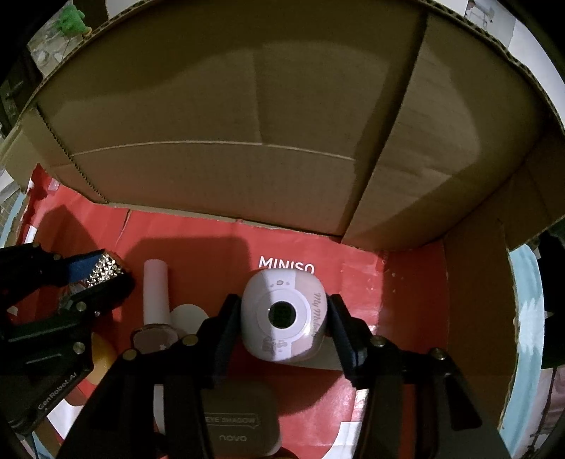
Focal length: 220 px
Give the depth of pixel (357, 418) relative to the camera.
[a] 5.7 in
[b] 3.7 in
b
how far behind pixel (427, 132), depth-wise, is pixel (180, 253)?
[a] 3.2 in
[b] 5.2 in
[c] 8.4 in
a
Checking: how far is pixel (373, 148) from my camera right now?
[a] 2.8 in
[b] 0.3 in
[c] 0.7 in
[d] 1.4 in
a
